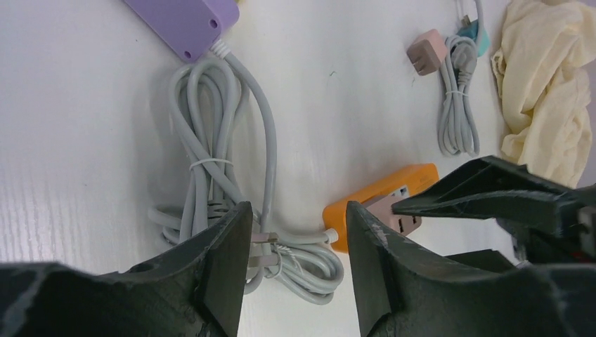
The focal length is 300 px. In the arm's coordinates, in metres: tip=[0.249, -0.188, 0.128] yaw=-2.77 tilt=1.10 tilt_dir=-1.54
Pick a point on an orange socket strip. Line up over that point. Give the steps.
Orange socket strip: pixel (415, 178)
Going straight down, the gripper lands at: (221, 206)
Gap right in the picture ≈ 0.209 m
Gap up in the picture ≈ 0.029 m
Picture right, in the arm's axes = (cos(yaw), sin(yaw)) = (cos(-2.77), sin(-2.77)) = (-0.932, -0.363)
Picture up, in the arm's axes = (-sin(yaw), cos(yaw)) = (0.363, -0.932)
Move = gap right × picture right + gap up × picture up = 0.209 × (-0.932, -0.363) + 0.029 × (0.363, -0.932) = (-0.184, -0.103) m
New position = tip + move = (0.249, -0.188) + (-0.184, -0.103) = (0.065, -0.291) m
Length of the move = √((-0.184)² + (-0.103)²) = 0.211 m
Lined up to begin with (within 0.02 m)? 0.211 ≥ 0.02, so no
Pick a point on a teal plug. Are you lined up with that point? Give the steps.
Teal plug: pixel (468, 31)
Going straight down, the gripper lands at: (221, 206)
Gap right in the picture ≈ 0.357 m
Gap up in the picture ≈ 0.254 m
Picture right, in the arm's axes = (cos(yaw), sin(yaw)) = (cos(-2.77), sin(-2.77)) = (-0.932, -0.363)
Picture up, in the arm's axes = (-sin(yaw), cos(yaw)) = (0.363, -0.932)
Move = gap right × picture right + gap up × picture up = 0.357 × (-0.932, -0.363) + 0.254 × (0.363, -0.932) = (-0.241, -0.366) m
New position = tip + move = (0.249, -0.188) + (-0.241, -0.366) = (0.008, -0.554) m
Length of the move = √((-0.241)² + (-0.366)²) = 0.438 m
Lined up (within 0.02 m)? 0.438 ≥ 0.02, so no
